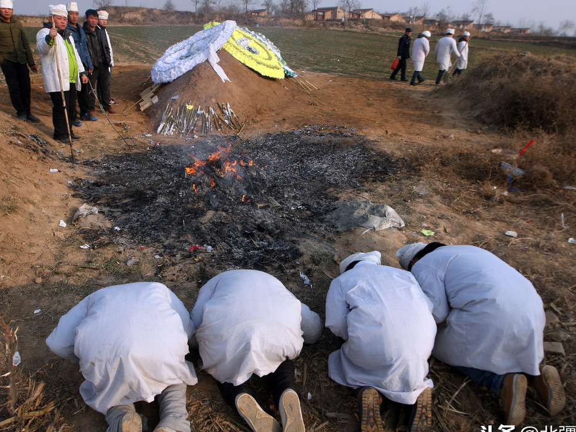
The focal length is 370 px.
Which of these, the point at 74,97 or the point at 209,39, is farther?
the point at 209,39

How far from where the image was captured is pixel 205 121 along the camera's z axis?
7.29 metres

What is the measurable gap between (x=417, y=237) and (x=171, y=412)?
9.43ft

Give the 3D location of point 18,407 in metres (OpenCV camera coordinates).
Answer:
(-1.49, 1.06, 2.01)

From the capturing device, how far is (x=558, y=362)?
253 centimetres

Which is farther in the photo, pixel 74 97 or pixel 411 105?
pixel 411 105

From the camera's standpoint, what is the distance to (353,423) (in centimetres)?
221

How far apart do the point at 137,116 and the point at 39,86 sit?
3.16 metres

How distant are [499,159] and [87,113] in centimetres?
726

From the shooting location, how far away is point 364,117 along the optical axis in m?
8.24

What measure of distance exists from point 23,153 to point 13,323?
3.32m

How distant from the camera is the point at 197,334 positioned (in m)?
2.16

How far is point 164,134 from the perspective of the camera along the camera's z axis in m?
7.02

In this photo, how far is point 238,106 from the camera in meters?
7.85

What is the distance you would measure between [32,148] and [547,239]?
6.60 meters

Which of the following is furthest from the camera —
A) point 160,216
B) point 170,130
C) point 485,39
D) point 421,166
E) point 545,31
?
point 545,31

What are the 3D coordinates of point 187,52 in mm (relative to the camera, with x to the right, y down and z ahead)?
(-2320, -3773, 8443)

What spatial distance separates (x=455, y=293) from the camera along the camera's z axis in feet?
7.56

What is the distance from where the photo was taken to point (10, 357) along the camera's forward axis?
6.23ft

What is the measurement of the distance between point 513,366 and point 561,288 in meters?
1.35

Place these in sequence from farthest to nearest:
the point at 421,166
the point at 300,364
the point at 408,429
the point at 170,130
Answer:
the point at 170,130
the point at 421,166
the point at 300,364
the point at 408,429

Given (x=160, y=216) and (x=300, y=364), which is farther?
(x=160, y=216)

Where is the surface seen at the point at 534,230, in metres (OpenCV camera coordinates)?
(2.62, 0.16, 3.99)
